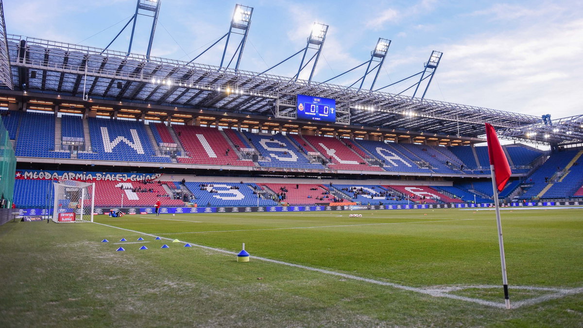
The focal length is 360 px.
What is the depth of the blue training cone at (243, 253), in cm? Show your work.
Endpoints: (243, 242), (243, 262)
Actual size ~ 38.1 cm
Size in pixels = 262 - 242 = 20 px
Distance from the camera = focal length * actual size / size in pixels = 360 * 38.1 / 20 = 685.8 cm
